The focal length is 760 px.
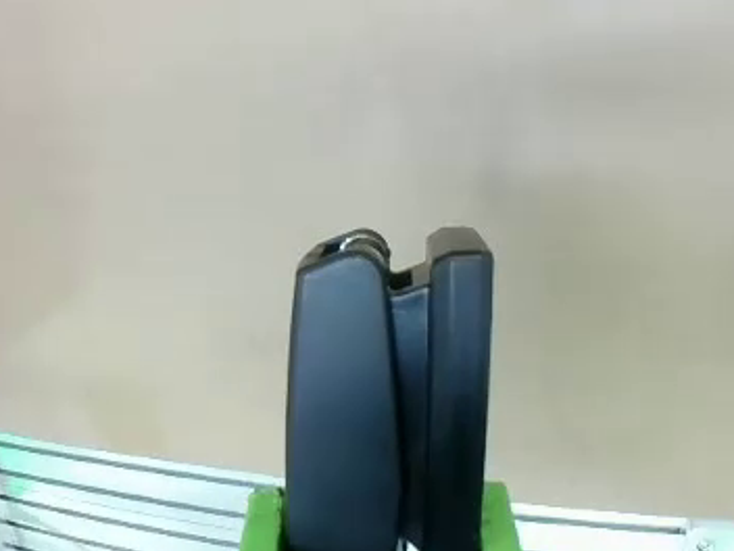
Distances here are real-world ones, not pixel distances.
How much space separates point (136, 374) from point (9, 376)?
86 millimetres

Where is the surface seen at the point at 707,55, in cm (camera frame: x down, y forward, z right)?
(-8.4, 25.4, 12.7)

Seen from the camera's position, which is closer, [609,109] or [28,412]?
[609,109]

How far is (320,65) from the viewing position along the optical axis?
29.2cm

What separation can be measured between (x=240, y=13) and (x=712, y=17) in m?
0.184

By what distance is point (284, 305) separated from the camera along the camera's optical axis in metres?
0.324

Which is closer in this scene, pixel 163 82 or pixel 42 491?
pixel 163 82

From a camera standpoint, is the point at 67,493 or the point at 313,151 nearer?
the point at 313,151

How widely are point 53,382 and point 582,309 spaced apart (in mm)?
268

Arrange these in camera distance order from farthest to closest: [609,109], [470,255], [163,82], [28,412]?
1. [28,412]
2. [163,82]
3. [609,109]
4. [470,255]

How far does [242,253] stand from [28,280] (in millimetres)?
123

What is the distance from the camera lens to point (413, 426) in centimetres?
12.5

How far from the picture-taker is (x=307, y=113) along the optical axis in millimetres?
299

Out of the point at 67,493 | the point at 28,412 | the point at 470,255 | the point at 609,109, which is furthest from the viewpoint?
the point at 67,493

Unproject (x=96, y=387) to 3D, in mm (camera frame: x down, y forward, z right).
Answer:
(56, 363, -138)

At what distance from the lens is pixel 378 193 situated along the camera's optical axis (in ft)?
0.985

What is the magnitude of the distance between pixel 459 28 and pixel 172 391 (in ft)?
0.698

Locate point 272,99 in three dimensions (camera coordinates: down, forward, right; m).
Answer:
(-0.072, 0.301, -0.038)

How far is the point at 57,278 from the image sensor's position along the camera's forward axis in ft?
1.153

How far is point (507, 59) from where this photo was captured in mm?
274

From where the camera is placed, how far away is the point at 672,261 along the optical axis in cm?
27.9

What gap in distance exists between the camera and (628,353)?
29.3 cm
